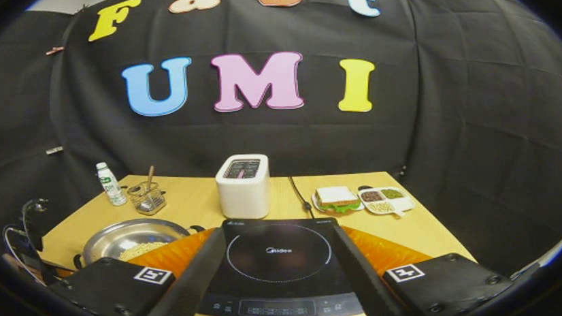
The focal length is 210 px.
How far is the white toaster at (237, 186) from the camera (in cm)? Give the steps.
Actual size ≈ 12.2 cm
Edges: (217, 186), (268, 186)
Size in the image = 268 - 217 = 51 px
Depth = focal length · actual size / size in the image = 210 · 12.2 / 51 = 50.2 cm
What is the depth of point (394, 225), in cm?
43.9
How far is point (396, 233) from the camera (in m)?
0.406
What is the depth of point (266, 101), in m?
0.752
